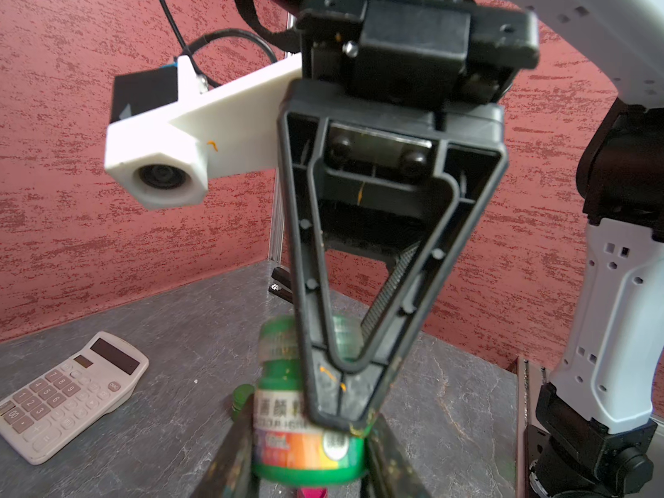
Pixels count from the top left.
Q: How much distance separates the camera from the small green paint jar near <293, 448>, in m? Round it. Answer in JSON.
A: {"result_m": 0.07}
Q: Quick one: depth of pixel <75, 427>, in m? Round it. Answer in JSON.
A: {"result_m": 0.31}
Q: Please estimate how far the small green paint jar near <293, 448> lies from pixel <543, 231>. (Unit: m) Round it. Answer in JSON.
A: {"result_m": 0.69}
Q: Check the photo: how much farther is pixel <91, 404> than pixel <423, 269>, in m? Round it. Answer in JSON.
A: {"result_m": 0.26}
